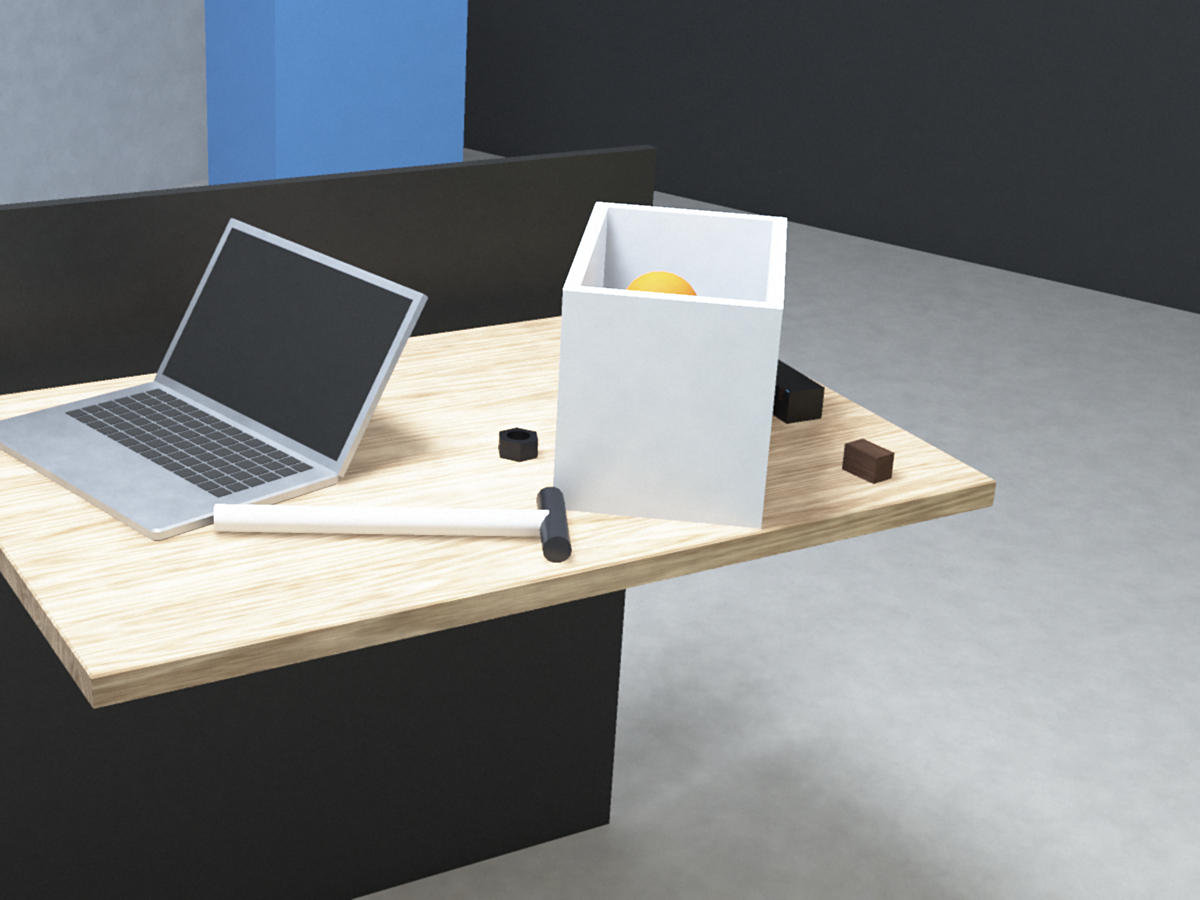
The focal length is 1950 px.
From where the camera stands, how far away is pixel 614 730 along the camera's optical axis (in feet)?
9.123

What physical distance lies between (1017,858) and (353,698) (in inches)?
39.68

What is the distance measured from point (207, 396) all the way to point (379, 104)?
2.347 meters

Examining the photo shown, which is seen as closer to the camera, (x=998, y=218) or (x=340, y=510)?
(x=340, y=510)

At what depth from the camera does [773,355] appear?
1779mm

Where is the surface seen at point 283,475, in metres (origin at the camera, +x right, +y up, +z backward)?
(-0.303, -0.024, -1.865)

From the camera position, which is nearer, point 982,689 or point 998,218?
point 982,689

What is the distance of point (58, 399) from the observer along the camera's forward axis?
80.39 inches

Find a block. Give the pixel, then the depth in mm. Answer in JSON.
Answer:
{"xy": [868, 461], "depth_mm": 1958}

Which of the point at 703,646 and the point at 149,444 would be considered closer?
the point at 149,444

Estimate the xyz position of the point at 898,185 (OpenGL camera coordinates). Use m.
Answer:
(0.857, 0.760, -5.600)

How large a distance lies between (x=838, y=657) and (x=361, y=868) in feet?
3.432

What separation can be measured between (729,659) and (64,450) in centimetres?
164.7

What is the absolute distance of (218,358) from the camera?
6.646 ft

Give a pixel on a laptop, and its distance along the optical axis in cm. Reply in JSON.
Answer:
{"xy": [234, 392], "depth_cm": 199.6}

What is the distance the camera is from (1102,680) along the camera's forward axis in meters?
3.327

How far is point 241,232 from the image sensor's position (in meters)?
2.064

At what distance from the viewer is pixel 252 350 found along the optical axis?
6.560 feet

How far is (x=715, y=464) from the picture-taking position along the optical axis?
1826mm
